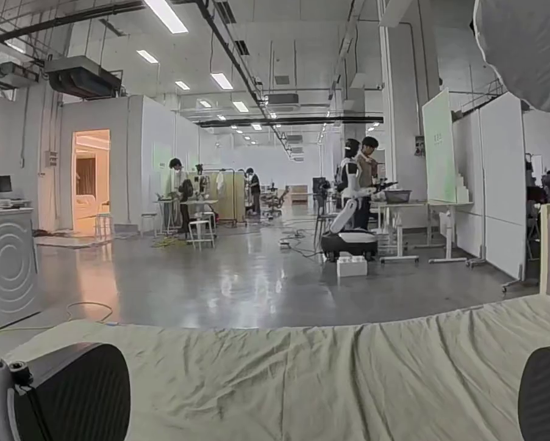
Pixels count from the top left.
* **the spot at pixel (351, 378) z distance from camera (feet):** 3
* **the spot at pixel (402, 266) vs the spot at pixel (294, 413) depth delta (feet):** 11
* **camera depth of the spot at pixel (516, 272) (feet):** 9
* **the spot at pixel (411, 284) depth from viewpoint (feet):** 10
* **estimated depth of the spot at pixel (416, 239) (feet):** 17
